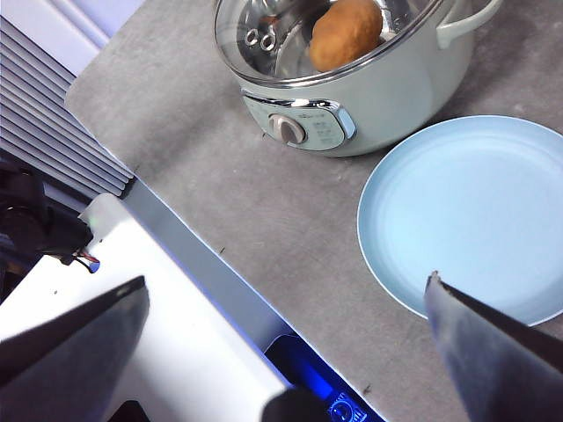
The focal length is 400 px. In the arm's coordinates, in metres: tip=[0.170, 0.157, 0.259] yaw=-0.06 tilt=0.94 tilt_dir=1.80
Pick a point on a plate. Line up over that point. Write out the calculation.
Plate: at (466, 215)
Going straight down, the gripper lands at: (391, 378)
Offset right in the image: about 0.085 m
Offset up in the image: about 0.132 m
Image right, in the arm's axes = (cos(yaw), sin(yaw)) = (cos(-0.06), sin(-0.06)) = (0.998, -0.060)
Image up, in the arm's axes = (-sin(yaw), cos(yaw)) = (0.060, 0.998)
Move = offset right * image right + offset up * image up = 0.085 * (0.998, -0.060) + 0.132 * (0.060, 0.998) = (0.093, 0.127) m
Goal = tip + move = (0.170, 0.157) + (0.093, 0.127) = (0.263, 0.284) m
Distance to move = sqrt(0.093^2 + 0.127^2) = 0.157 m
Lined up before the move (within 0.02 m)? 0.157 >= 0.02, so no
